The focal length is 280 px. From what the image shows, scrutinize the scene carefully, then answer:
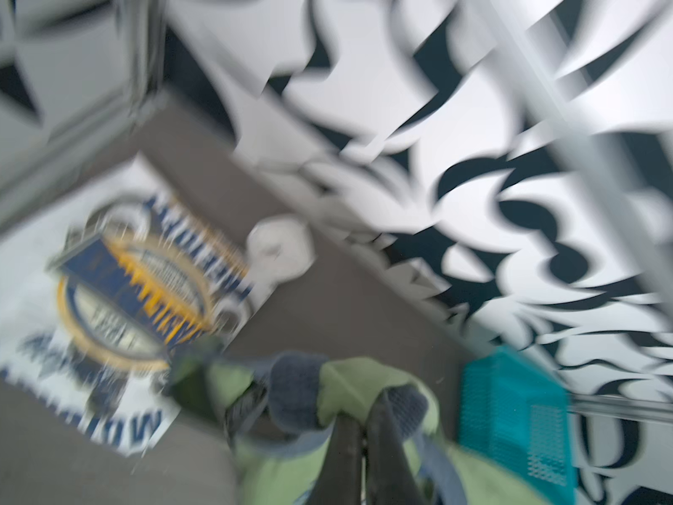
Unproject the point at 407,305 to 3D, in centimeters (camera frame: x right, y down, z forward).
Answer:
(17.2, 11.8, 66.7)

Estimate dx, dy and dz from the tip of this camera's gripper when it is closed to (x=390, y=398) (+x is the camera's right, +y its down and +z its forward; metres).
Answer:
(0.013, -0.001, 0.003)

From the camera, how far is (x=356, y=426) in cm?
7.5

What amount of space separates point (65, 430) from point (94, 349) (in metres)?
0.079

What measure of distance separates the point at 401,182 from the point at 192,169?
0.342 metres

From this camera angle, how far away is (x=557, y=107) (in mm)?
277

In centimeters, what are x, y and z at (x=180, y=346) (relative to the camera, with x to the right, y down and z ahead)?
(-19.7, 11.1, 37.8)

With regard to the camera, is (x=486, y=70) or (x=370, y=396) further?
(x=486, y=70)

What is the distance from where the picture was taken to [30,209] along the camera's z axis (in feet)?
1.172

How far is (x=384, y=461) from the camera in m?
0.063

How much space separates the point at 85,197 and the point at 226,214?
17.2cm

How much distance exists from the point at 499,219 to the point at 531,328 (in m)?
0.333

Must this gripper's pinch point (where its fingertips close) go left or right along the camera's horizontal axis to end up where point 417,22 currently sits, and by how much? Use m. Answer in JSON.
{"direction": "right", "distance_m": 0.080}

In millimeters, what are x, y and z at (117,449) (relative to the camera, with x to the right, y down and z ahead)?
(-249, 210, 347)

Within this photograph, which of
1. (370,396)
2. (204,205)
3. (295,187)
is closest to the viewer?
(370,396)

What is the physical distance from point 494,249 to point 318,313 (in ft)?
1.105

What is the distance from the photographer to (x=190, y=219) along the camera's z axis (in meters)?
0.448

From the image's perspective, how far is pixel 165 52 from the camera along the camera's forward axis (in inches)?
17.18

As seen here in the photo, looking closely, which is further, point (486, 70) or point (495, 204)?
point (495, 204)

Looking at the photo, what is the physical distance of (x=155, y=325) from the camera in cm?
37.1

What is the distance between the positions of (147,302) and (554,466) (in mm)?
982

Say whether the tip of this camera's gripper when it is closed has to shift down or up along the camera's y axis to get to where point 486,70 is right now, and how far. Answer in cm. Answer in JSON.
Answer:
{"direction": "up", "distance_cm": 23.3}

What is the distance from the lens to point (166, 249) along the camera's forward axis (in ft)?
1.335

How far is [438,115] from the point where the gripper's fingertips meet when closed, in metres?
0.353

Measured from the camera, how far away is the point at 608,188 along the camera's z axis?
31.7 cm

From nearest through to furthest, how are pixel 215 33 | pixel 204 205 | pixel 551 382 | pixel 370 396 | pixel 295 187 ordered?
pixel 370 396
pixel 215 33
pixel 204 205
pixel 295 187
pixel 551 382

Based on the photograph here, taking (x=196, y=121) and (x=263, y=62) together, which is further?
(x=196, y=121)
